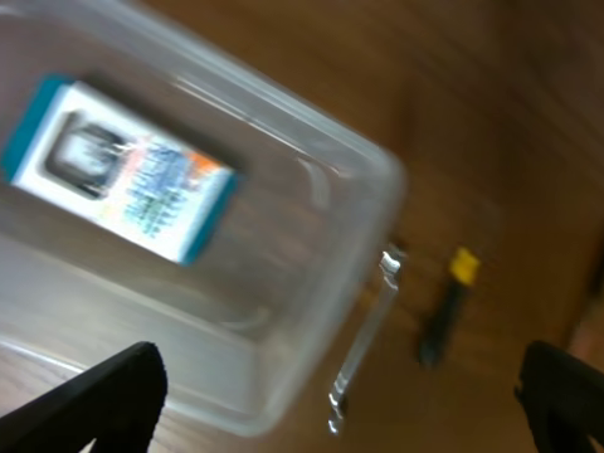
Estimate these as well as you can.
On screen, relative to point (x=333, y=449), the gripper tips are higher.
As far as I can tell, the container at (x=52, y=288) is 302 mm from the camera.
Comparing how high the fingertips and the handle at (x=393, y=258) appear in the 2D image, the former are lower.
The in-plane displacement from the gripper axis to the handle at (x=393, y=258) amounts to 47 mm to the right and 97 mm down.
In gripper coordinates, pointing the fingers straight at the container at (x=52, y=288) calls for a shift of 212 mm to the left and 98 mm down.
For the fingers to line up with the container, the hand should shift 212 mm to the left.
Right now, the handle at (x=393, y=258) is 252 mm from the gripper tips.
